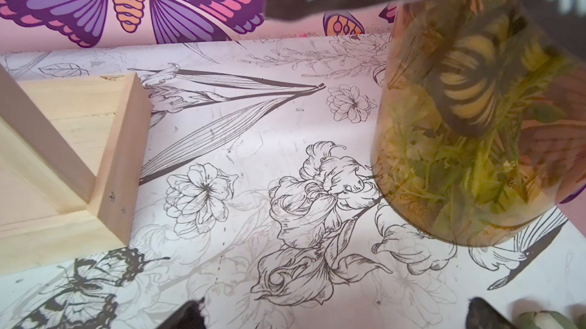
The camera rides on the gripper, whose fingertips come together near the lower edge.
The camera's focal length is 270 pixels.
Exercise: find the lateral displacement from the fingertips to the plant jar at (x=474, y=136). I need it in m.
About 0.076 m right, I think.

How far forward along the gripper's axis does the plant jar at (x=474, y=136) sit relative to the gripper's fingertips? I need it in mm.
75 mm ahead.

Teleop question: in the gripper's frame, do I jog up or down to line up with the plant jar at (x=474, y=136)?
Move up.

